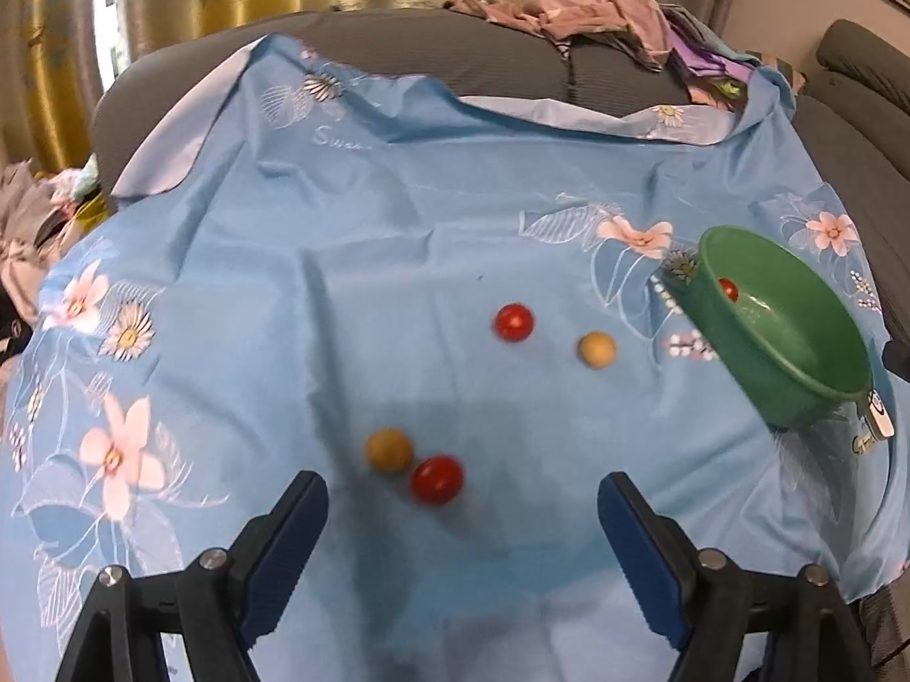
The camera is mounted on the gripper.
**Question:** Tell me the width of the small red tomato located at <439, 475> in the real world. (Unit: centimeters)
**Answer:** 2.8 centimeters

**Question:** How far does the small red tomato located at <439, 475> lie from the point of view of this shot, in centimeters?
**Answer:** 20.2 centimeters

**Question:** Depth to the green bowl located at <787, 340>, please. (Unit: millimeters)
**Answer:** 323 millimeters

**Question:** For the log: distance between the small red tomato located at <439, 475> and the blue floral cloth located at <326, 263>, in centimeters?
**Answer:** 18.7 centimeters

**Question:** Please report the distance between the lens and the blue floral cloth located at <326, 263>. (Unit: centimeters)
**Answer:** 28.8 centimeters

